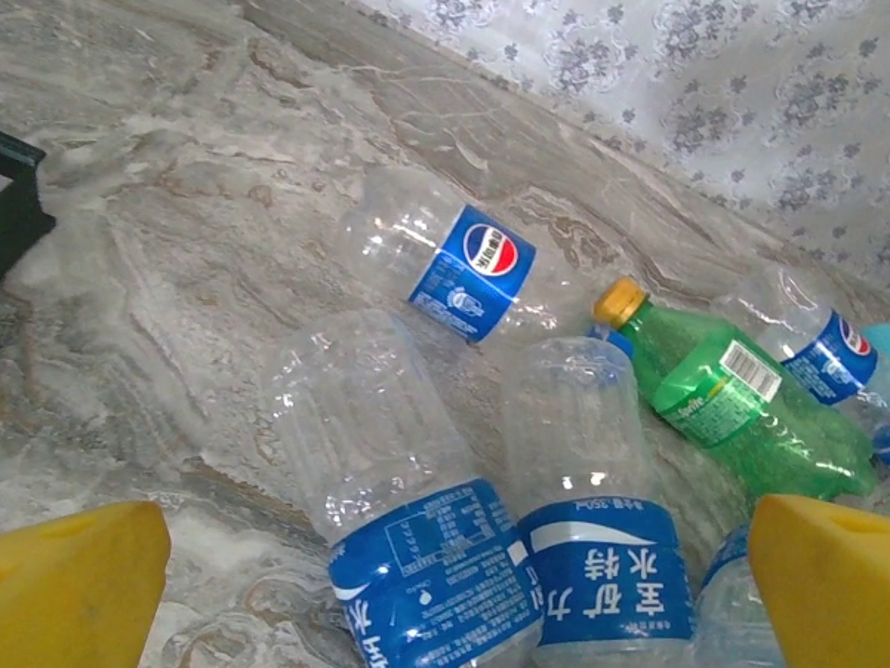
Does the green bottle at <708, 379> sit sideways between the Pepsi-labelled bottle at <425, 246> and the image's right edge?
Yes.
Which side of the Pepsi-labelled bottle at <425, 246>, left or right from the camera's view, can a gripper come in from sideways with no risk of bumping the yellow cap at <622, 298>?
Left.
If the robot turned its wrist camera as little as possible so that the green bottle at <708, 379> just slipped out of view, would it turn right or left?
Left.
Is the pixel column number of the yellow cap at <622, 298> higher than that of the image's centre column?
Yes.
